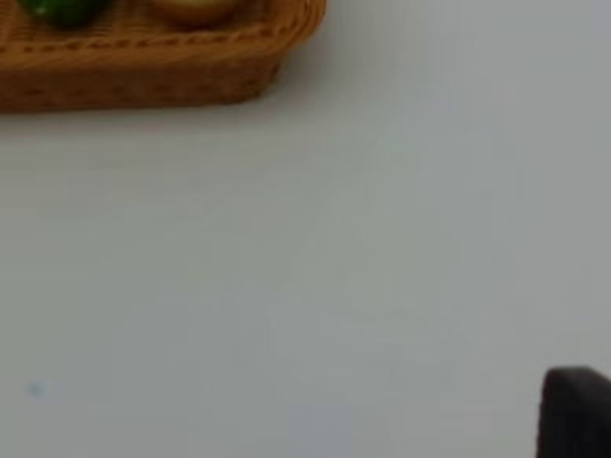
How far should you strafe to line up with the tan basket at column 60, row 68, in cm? Left by 6.8 cm.
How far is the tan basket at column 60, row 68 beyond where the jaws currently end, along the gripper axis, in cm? About 37.9 cm.
